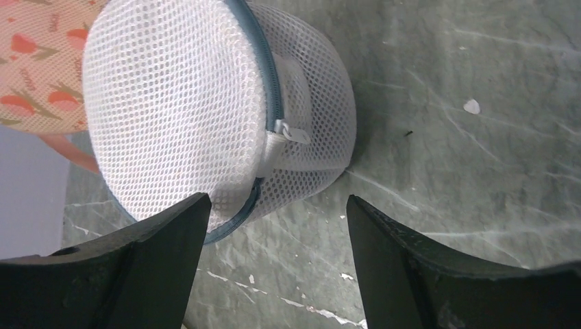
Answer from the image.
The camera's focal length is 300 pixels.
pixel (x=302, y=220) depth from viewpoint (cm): 27.0
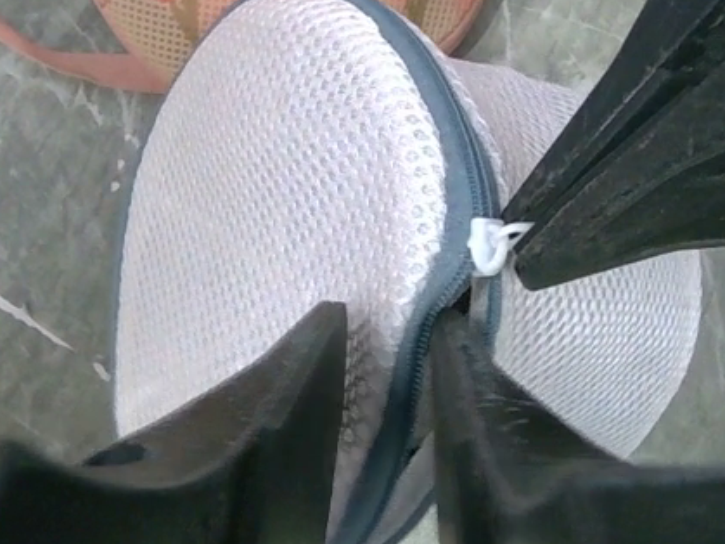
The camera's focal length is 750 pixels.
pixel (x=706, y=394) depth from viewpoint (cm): 33.7
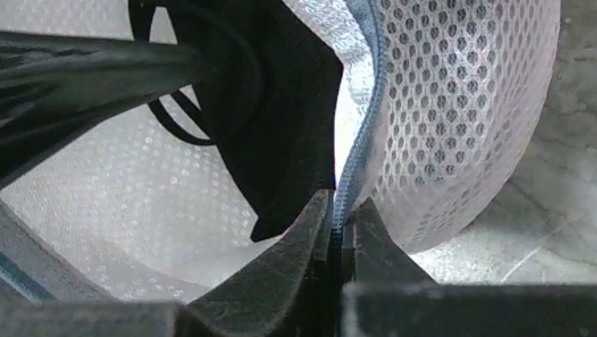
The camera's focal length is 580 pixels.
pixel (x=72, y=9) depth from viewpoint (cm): 20.2
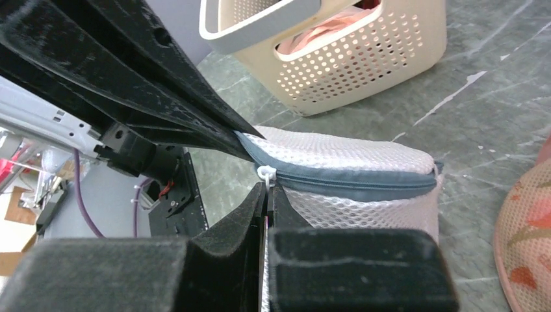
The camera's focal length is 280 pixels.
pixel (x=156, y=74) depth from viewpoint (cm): 13.9
